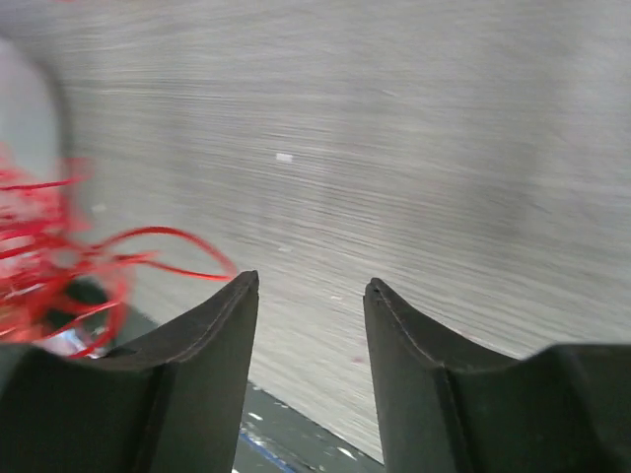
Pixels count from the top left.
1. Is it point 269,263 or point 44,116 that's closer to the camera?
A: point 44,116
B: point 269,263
B
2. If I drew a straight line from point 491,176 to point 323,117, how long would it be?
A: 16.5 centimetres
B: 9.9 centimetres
B
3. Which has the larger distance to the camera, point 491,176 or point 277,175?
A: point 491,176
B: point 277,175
B
